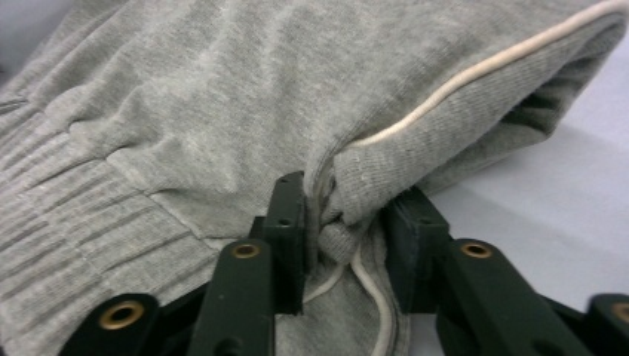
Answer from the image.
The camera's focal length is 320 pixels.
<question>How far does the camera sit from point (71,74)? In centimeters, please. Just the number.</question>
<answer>17.8</answer>
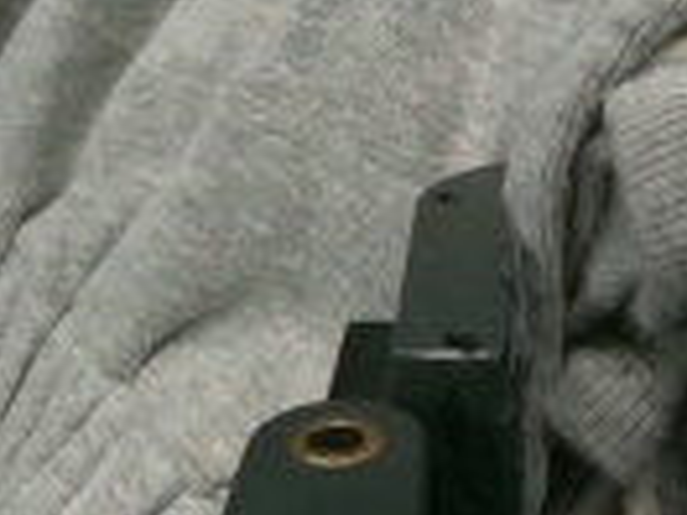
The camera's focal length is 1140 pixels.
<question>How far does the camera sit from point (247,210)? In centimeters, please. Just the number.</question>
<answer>12.1</answer>
